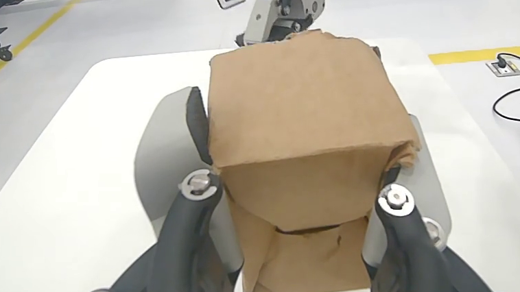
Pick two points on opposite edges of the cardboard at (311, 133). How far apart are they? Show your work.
Actual span: about 10.7 cm
Edges: (288, 39), (349, 289)
Span in the image = sqrt((349 - 288)^2 + (289 - 39)^2) = 257 px
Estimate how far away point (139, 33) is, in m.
2.102
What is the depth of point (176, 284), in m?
0.070
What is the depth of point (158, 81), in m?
0.539
